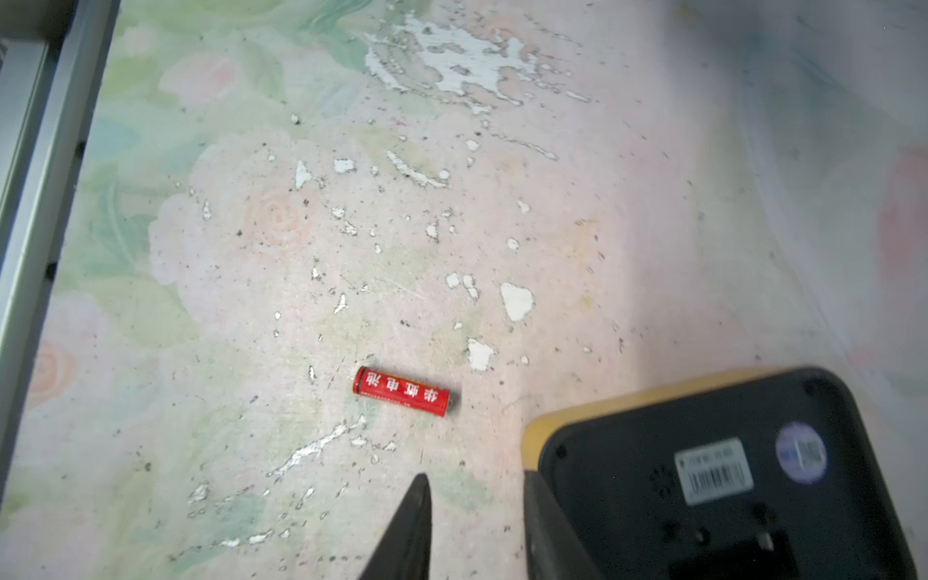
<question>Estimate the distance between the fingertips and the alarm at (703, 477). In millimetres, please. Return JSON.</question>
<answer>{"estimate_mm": 117}</answer>
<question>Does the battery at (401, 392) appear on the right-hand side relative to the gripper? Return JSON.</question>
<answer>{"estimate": false}</answer>
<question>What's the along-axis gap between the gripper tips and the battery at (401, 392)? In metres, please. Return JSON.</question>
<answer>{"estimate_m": 0.064}</answer>
